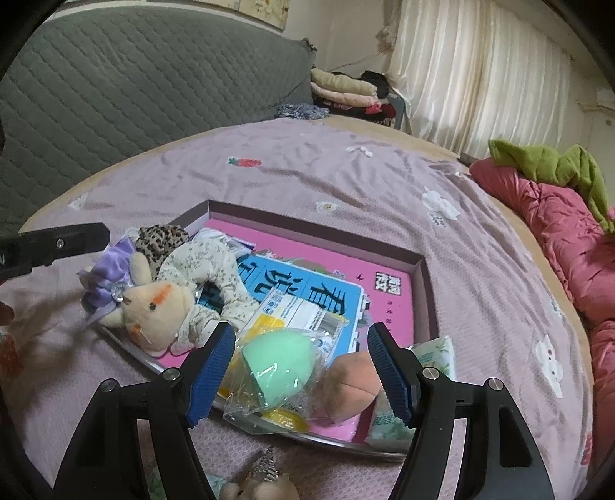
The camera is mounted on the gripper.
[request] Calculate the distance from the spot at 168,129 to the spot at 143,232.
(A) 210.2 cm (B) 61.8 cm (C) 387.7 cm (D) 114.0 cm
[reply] B
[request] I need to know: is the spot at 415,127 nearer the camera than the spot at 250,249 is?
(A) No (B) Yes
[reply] A
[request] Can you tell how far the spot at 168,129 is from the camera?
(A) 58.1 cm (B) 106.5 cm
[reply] A
